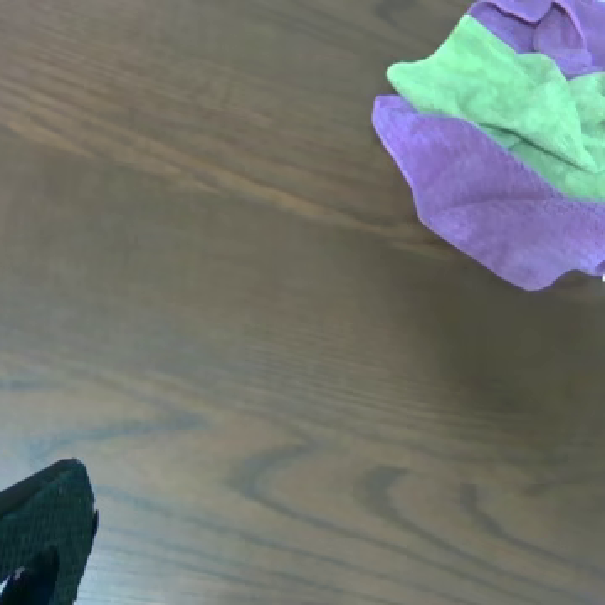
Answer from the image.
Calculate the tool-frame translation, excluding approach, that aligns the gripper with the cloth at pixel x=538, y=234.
right 15.2 centimetres / down 6.4 centimetres
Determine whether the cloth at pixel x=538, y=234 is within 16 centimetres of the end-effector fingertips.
no
